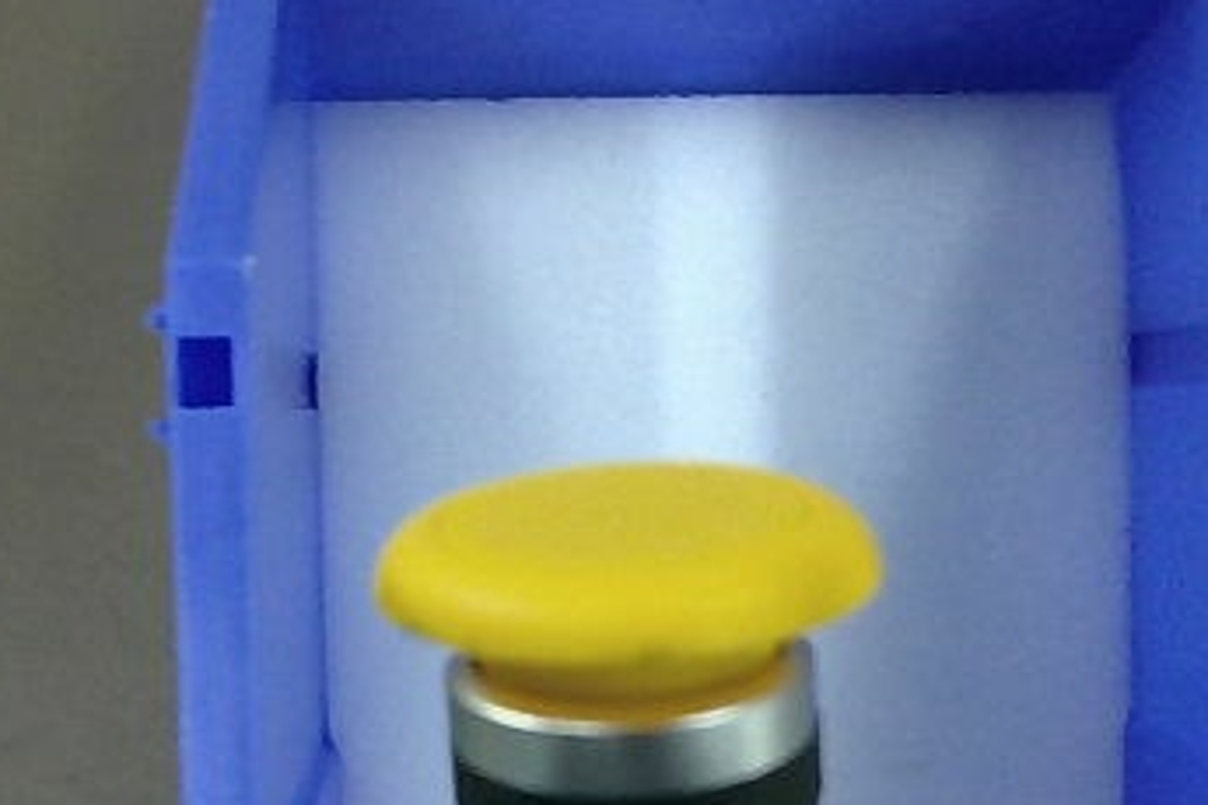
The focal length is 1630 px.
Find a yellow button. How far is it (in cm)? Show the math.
Pixel: (596, 582)
Edge pixels: (379, 586), (877, 586)
Size in the image = 877 - 379 = 498 px
Physical size ~ 4.2 cm
Depth = focal length * physical size / size in the image = 1630 * 4.2 / 498 = 13.7 cm
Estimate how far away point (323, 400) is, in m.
0.343
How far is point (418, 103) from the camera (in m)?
0.343
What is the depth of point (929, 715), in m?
0.352
